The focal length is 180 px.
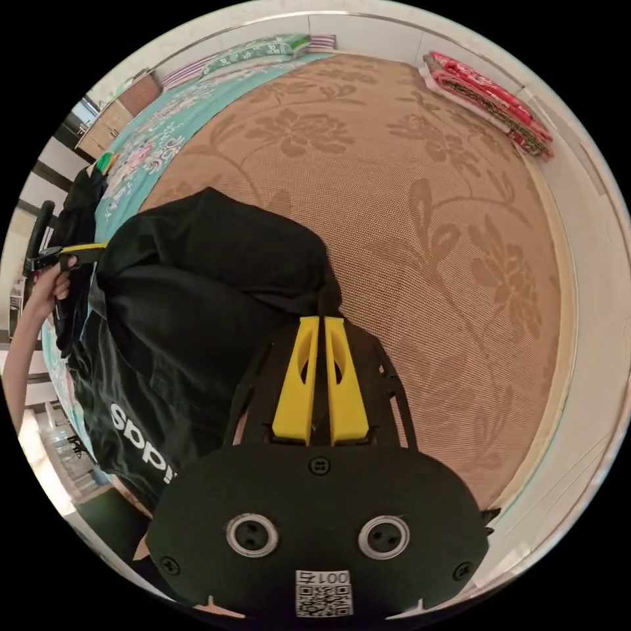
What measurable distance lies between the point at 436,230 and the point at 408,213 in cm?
4.8

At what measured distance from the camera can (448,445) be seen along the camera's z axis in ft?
0.649

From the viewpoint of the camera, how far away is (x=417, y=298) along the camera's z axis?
0.216 metres

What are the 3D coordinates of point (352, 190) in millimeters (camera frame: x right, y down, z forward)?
(50, -187, 220)

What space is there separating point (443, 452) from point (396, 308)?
235 millimetres

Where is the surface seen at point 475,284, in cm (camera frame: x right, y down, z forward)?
(23.3, -5.5, 20.7)

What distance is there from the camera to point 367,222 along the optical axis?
21.9cm

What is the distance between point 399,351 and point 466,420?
0.167m

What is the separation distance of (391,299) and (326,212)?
14.3cm

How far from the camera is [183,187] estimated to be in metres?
0.238

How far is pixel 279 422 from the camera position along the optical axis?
61mm

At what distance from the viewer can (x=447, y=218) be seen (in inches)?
8.34

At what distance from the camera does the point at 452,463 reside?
0.193 metres

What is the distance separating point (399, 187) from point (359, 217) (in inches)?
3.54

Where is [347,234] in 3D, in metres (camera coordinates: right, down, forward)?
(0.039, -0.112, 0.220)

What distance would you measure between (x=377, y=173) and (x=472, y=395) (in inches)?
14.23

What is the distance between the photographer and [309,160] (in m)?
0.228

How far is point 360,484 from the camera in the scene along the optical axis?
39mm
